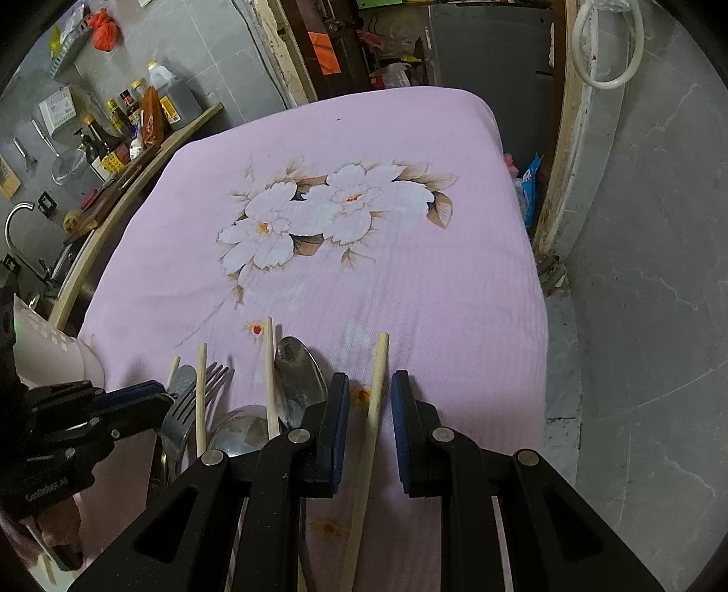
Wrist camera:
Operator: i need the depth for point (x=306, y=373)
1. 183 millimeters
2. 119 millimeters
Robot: 2
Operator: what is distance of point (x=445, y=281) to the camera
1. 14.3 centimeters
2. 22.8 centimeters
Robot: 1
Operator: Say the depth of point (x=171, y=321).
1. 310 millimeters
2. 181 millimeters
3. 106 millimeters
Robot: 2
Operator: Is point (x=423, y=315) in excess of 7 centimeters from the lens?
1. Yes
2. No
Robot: 1
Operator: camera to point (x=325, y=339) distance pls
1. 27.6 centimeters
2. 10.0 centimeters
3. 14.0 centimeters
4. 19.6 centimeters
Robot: 3
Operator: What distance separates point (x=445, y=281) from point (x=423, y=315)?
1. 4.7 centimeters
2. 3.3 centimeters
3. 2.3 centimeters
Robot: 3
